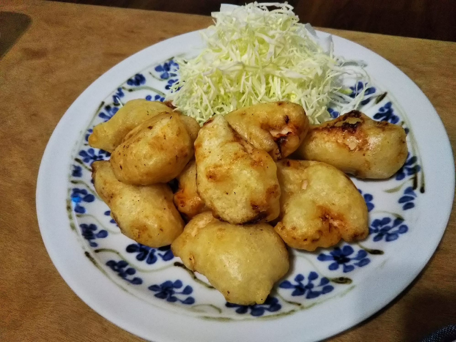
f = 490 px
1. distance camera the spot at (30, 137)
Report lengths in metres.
0.378 m
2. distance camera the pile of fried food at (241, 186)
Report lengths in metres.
0.255 m
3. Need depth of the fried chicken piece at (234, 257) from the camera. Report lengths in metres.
0.253 m
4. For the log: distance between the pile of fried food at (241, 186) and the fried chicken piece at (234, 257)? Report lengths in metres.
0.037 m
